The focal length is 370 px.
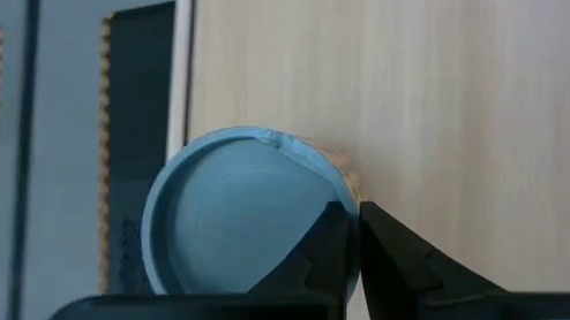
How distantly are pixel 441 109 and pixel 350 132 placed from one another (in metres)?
0.038

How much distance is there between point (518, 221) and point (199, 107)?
0.487 feet

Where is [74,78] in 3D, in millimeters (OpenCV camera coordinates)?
(-596, -232, 1110)

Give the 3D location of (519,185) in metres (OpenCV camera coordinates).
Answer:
(0.089, 0.010, 0.134)

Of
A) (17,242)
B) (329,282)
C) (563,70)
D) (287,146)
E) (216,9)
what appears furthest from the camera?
(17,242)

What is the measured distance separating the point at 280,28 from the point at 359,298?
0.125 meters

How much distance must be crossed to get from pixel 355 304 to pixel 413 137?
7.4 cm

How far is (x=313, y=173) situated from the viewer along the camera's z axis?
0.110 m

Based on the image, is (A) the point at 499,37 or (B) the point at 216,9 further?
(B) the point at 216,9

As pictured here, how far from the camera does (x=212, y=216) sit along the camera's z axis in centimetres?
12.0

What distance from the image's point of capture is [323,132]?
163 mm

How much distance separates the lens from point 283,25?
0.566 feet

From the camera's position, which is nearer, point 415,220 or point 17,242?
point 415,220

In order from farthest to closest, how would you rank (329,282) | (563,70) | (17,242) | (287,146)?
(17,242), (563,70), (287,146), (329,282)

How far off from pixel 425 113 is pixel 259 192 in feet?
0.257

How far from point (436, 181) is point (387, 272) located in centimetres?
8.5

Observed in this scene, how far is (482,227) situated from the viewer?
0.139 meters

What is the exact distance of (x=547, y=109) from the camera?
13.2cm

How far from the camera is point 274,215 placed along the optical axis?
115 mm

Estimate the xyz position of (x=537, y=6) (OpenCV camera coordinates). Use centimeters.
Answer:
(9.7, -5.9, 13.4)

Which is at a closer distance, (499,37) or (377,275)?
(377,275)

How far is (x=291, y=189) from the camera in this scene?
0.369 ft

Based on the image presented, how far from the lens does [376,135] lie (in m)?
0.155
